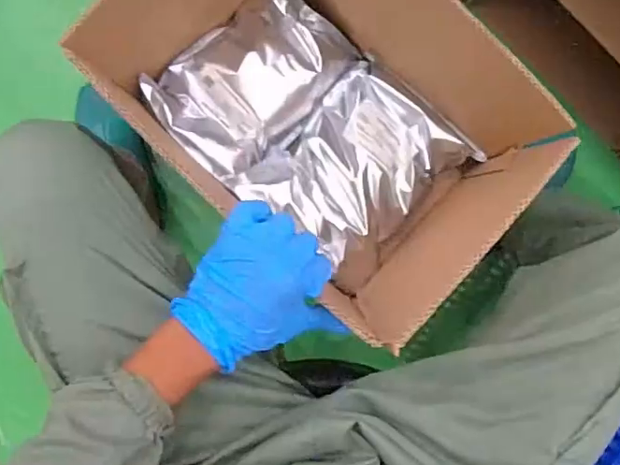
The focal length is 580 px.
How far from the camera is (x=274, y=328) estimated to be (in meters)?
0.427

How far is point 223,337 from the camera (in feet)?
1.360

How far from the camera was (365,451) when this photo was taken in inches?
18.13

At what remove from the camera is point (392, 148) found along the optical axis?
2.233ft

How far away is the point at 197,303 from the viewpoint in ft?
1.389

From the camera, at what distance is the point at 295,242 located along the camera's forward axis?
1.439ft

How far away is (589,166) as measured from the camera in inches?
37.15

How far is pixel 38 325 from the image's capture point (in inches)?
16.43

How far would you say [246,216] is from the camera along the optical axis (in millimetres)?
435
